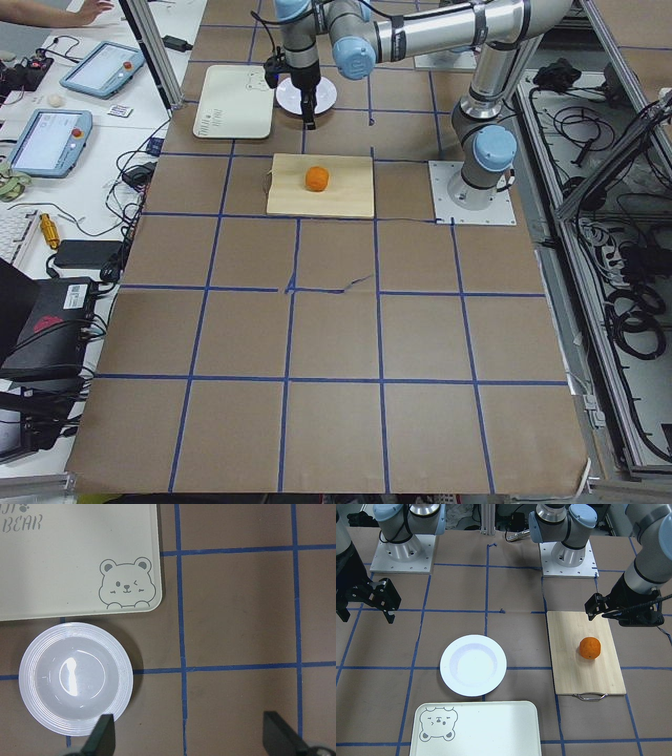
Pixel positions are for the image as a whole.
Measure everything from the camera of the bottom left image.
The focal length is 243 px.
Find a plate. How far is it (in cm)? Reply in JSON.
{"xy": [76, 678], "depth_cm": 49.7}
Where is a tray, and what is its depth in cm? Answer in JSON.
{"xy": [69, 567], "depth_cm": 49.2}
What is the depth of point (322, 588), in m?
0.494
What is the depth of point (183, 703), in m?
0.503
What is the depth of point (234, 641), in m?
0.499
